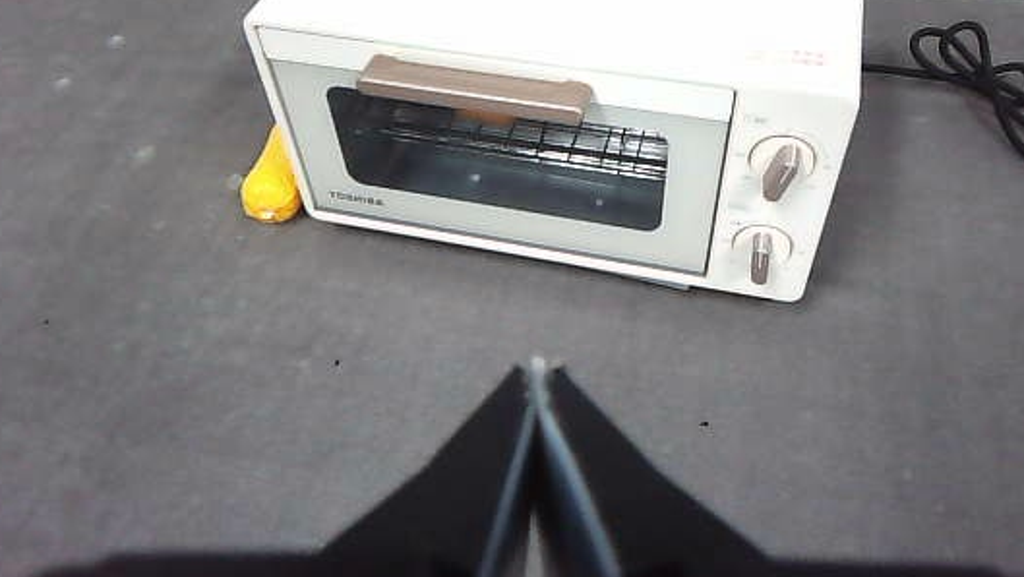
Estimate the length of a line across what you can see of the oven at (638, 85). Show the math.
Real size ≈ 35.5 cm
Endpoints: (246, 36), (855, 112)
Size in the image = √((855 − 246)² + (112 − 36)²) = 614 px
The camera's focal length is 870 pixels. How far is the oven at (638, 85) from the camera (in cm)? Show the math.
Distance = focal length × real size / size in the image = 870 × 35.5 / 614 = 50.3 cm
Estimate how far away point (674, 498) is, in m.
0.09
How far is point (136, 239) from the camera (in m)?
0.67
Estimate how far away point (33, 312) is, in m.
0.62
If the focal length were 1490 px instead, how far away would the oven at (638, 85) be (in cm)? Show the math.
Distance = focal length × real size / size in the image = 1490 × 35.5 / 614 = 86.1 cm
